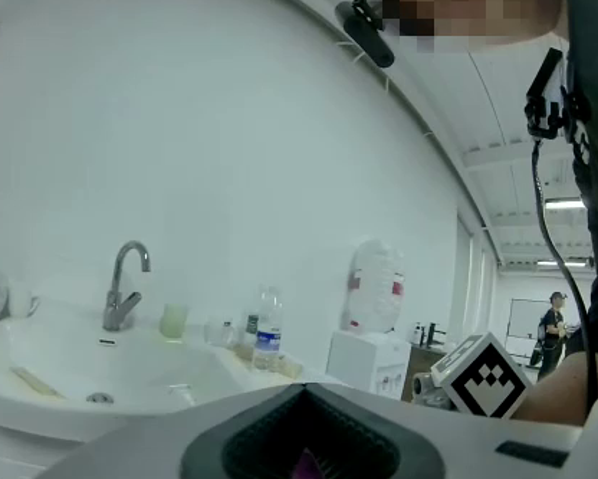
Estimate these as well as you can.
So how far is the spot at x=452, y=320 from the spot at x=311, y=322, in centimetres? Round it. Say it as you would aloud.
two hundred sixty-nine centimetres
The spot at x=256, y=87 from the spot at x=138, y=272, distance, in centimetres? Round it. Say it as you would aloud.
ninety-eight centimetres
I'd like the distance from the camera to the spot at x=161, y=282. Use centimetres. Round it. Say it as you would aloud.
sixty-six centimetres
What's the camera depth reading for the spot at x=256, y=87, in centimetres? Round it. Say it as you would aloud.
ninety-nine centimetres
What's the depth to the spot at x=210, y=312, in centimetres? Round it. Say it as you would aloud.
seventy-four centimetres
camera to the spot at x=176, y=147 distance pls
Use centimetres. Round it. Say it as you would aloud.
seventy-five centimetres
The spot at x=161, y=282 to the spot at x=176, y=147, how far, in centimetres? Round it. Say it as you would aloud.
fifty centimetres
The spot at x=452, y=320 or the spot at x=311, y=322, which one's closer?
the spot at x=311, y=322
